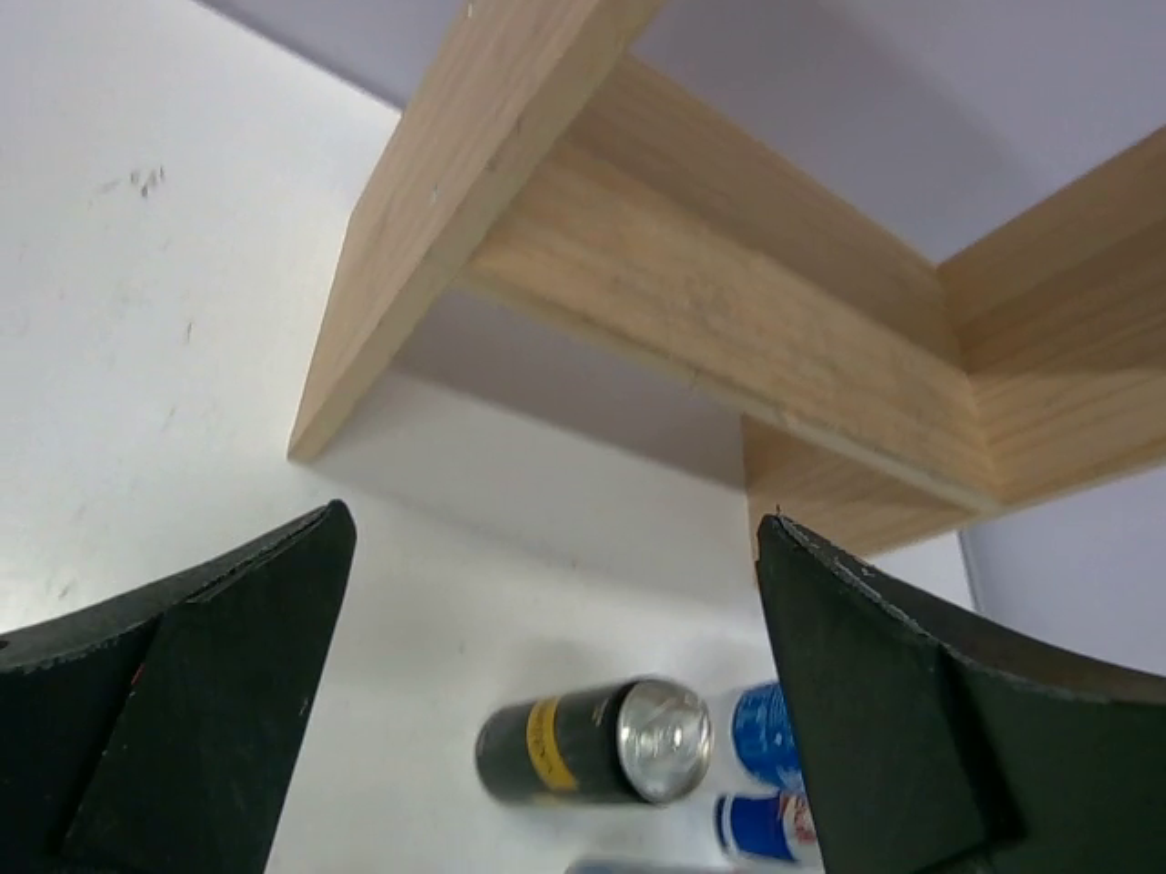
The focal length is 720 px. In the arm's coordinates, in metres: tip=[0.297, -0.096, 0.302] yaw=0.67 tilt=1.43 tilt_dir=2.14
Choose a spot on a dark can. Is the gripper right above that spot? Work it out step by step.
Dark can: at (629, 741)
Going straight down, the gripper lands at: (243, 707)
Error right in the picture ≈ 0.132 m
Error up in the picture ≈ -0.018 m
Picture right, in the arm's axes = (cos(yaw), sin(yaw)) = (cos(0.67), sin(0.67)) = (0.784, 0.621)
Picture up, in the arm's axes = (-sin(yaw), cos(yaw)) = (-0.621, 0.784)
Move = error right × picture right + error up × picture up = 0.132 × (0.784, 0.621) + (-0.018) × (-0.621, 0.784) = (0.115, 0.068) m
Goal = tip + move = (0.297, -0.096) + (0.115, 0.068) = (0.412, -0.028) m
Length of the move = √(0.115² + 0.068²) = 0.134 m
Lined up (within 0.02 m)? 0.134 ≥ 0.02, so no
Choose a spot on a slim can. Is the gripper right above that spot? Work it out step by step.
Slim can: at (758, 829)
Going straight down, the gripper lands at: (243, 707)
Error right in the picture ≈ 0.317 m
Error up in the picture ≈ -0.048 m
Picture right, in the arm's axes = (cos(yaw), sin(yaw)) = (cos(0.67), sin(0.67)) = (0.784, 0.621)
Picture up, in the arm's axes = (-sin(yaw), cos(yaw)) = (-0.621, 0.784)
Move = error right × picture right + error up × picture up = 0.317 × (0.784, 0.621) + (-0.048) × (-0.621, 0.784) = (0.278, 0.159) m
Goal = tip + move = (0.297, -0.096) + (0.278, 0.159) = (0.575, 0.063) m
Length of the move = √(0.278² + 0.159²) = 0.320 m
Lined up (within 0.02 m)? 0.320 ≥ 0.02, so no
